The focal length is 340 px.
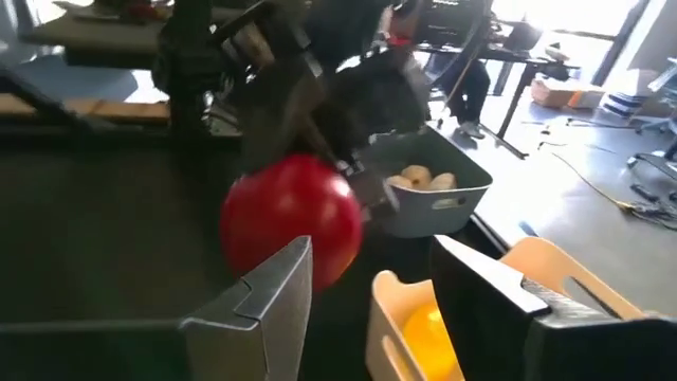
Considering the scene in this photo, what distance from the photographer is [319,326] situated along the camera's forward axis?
30.2cm

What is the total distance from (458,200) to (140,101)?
597 mm

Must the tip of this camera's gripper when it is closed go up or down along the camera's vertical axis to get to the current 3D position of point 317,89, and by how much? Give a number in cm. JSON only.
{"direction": "up", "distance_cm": 8.1}

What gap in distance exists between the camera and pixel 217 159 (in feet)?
1.688

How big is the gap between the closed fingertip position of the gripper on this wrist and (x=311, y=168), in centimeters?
7.2

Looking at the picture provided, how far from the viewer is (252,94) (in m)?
0.210

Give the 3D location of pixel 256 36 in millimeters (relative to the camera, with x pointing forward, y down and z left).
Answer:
(206, -93, 54)

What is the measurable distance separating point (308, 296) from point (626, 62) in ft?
17.194

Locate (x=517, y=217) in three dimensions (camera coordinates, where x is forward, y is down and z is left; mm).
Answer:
(2091, 163, -1052)

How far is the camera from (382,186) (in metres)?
0.265

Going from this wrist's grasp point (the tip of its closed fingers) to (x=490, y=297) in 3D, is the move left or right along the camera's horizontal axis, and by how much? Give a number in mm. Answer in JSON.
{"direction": "right", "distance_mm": 19}

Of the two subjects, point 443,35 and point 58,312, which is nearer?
point 58,312

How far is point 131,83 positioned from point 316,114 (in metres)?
0.697

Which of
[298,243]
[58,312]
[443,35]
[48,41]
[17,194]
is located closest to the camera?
[298,243]

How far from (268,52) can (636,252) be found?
2484mm

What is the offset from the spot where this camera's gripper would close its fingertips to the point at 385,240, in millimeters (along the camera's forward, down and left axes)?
(305, 42, -38)

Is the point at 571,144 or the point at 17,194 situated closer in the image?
the point at 17,194

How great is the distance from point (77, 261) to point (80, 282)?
0.029 meters

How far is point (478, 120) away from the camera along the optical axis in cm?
310.3

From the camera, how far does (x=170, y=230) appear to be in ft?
1.230

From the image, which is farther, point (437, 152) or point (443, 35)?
point (443, 35)

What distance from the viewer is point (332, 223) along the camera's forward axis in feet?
0.540

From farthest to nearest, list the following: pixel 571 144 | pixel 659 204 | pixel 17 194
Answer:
pixel 571 144 → pixel 659 204 → pixel 17 194

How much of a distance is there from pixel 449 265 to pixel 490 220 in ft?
1.313

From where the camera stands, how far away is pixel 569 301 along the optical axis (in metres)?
0.065

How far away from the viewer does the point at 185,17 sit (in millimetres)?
433

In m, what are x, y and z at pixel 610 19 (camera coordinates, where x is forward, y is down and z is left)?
(3.784, -1.905, -2.950)
